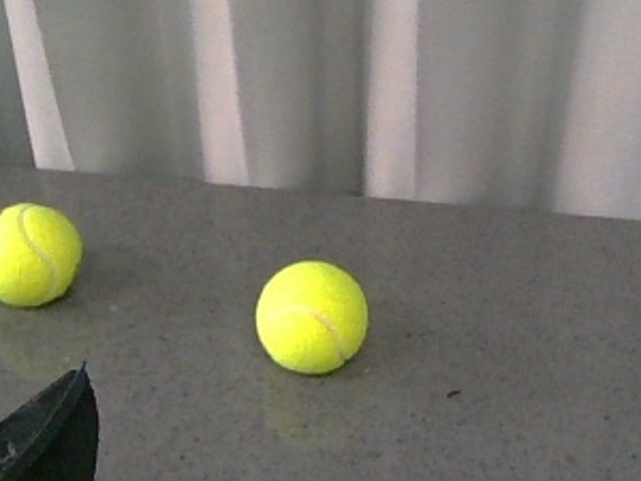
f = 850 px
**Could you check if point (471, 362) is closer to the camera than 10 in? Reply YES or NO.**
NO.

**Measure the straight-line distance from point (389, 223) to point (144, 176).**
9.5 in.

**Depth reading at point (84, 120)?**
29.3 in.

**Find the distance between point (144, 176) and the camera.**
31.0 in.

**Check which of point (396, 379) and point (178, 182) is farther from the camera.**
Point (178, 182).

